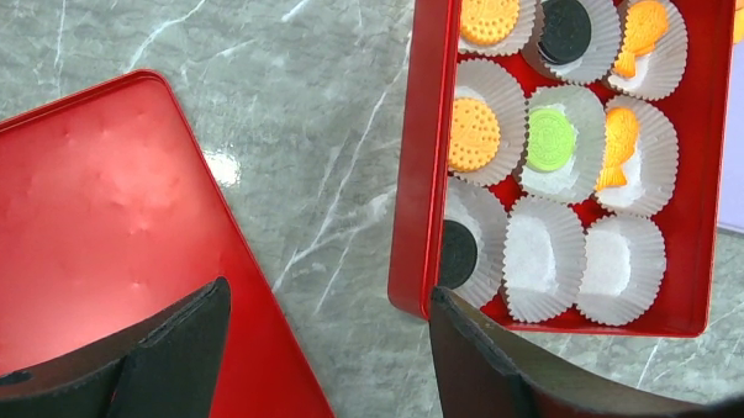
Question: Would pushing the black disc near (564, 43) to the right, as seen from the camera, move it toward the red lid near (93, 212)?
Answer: No.

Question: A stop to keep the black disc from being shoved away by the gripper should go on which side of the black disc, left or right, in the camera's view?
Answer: Right.

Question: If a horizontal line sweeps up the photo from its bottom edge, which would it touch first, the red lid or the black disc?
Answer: The red lid.

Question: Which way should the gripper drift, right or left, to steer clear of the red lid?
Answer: Right.

